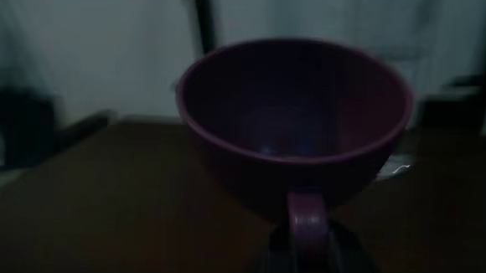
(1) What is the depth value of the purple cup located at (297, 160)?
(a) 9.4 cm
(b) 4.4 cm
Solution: (a)
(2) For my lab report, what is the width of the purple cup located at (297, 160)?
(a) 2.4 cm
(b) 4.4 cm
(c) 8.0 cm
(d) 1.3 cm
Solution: (c)
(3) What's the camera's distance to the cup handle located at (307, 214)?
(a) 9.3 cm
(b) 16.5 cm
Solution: (a)
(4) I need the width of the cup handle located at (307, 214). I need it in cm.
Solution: 1.0 cm
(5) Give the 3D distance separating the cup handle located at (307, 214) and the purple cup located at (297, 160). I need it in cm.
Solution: 1.5 cm
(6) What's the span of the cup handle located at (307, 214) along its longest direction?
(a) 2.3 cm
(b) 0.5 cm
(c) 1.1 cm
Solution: (a)
